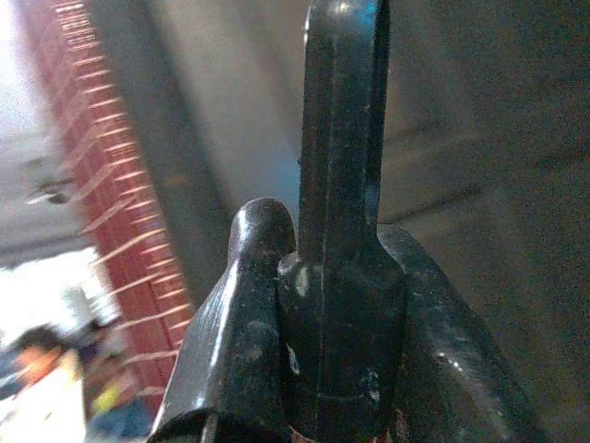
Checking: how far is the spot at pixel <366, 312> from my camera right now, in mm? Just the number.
60

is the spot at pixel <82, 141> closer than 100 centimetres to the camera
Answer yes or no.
yes

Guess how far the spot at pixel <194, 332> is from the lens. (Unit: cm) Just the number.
6.1

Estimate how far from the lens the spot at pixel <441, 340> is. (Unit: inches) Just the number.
2.2

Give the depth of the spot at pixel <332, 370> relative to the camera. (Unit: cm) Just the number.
6.2

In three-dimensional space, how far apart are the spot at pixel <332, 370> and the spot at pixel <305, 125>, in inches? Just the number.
1.6

